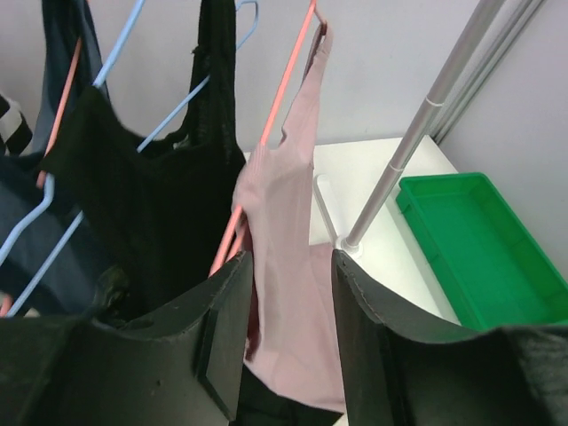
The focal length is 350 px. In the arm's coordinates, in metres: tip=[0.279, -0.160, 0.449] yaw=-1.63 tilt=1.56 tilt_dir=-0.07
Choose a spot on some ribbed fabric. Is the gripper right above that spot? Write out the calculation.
Ribbed fabric: at (293, 352)
Spot straight below the gripper: (227, 421)
Offset right in the picture ≈ 0.083 m
Offset up in the picture ≈ 0.084 m
Picture right, in the arm's axes = (cos(yaw), sin(yaw)) = (cos(-1.63), sin(-1.63)) = (-0.059, -0.998)
Picture up, in the arm's axes = (-sin(yaw), cos(yaw)) = (0.998, -0.059)
Move = offset right × picture right + offset up × picture up = 0.083 × (-0.059, -0.998) + 0.084 × (0.998, -0.059) = (0.079, -0.088) m
New position = tip + move = (0.279, -0.160) + (0.079, -0.088) = (0.358, -0.248) m
Length of the move = √(0.079² + (-0.088)²) = 0.118 m
Lined up (within 0.02 m)? 0.118 ≥ 0.02, so no
